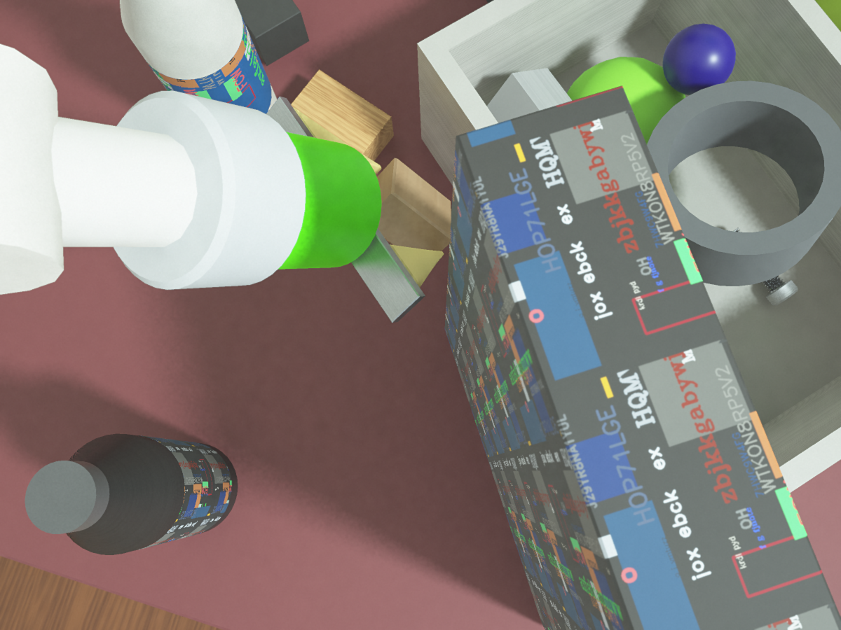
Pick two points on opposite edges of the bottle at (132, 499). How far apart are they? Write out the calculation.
Actual span ≈ 5.6 cm
Opposite edges: (116, 434), (145, 547)
Apparent span = sqrt((145 - 116)^2 + (547 - 434)^2) = 117 px
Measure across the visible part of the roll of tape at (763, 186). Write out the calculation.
Actual span ≈ 10.4 cm
Opposite edges: (721, 83), (795, 263)
Apparent span = sqrt((795 - 721)^2 + (263 - 83)^2) = 195 px
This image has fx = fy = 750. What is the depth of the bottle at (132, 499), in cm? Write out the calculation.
Depth = focal length * actual span / apparent span = 750 * 5.6 / 117 = 35.9 cm
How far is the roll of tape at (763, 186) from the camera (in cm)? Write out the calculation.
Depth = focal length * actual span / apparent span = 750 * 10.4 / 195 = 40.0 cm
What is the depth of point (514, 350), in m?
0.230
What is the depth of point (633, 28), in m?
0.532
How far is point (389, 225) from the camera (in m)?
0.398
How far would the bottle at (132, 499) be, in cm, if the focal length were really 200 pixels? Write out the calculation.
Depth = focal length * actual span / apparent span = 200 * 5.6 / 117 = 9.6 cm
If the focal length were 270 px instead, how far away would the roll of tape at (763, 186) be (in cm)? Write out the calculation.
Depth = focal length * actual span / apparent span = 270 * 10.4 / 195 = 14.4 cm
